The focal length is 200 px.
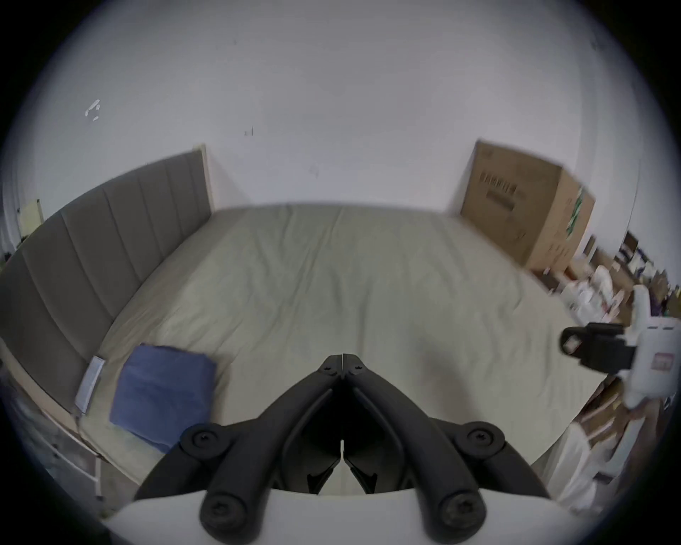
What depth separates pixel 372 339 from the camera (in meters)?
0.388

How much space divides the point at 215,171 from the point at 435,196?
125.2 centimetres

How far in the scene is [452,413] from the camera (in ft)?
0.853

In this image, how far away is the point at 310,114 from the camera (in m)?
0.759

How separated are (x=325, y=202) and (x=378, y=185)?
0.300m

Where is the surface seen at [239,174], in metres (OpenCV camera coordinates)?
(-0.532, -0.523, 0.896)

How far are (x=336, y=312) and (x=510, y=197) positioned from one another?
3.194 feet

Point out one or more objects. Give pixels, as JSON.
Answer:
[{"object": "folded blue shirt", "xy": [161, 395]}]

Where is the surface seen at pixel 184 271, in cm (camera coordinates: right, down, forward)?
(-49.3, -0.5, 51.7)

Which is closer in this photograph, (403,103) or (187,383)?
(187,383)

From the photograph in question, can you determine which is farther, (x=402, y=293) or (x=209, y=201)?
(x=209, y=201)

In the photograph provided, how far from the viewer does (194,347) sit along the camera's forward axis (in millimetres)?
325

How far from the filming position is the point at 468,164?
927 mm

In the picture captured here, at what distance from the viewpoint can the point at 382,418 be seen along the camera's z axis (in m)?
0.059

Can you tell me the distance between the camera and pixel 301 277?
1.740ft

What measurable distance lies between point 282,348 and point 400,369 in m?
0.224

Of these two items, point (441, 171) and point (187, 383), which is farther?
point (441, 171)

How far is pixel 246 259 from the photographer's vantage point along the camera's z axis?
583 mm
